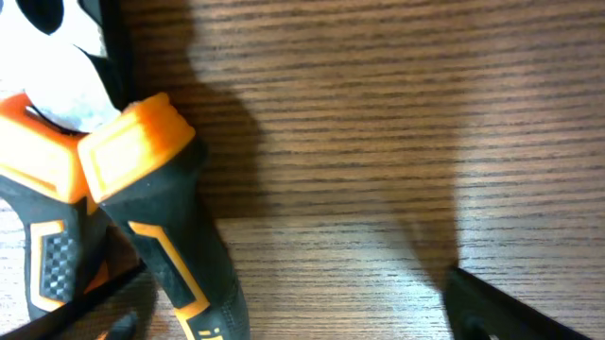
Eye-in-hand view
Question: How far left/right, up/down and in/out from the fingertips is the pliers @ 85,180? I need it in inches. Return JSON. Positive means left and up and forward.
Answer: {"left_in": 1.7, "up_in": 1.7, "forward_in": -0.7}

